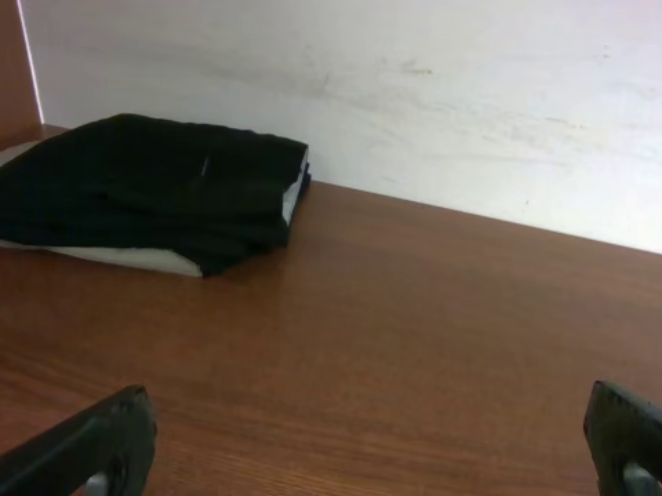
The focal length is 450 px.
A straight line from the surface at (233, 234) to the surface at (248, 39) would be 30.4 cm long.
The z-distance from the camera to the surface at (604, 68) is 48.9 cm.
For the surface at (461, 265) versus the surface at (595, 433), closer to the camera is the surface at (595, 433).
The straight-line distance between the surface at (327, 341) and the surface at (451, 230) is 26.8 cm.
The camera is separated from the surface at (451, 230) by 55.5 cm.
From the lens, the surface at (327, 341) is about 35.8 cm away.
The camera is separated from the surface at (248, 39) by 57.1 cm.
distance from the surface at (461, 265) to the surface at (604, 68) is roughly 28.7 cm
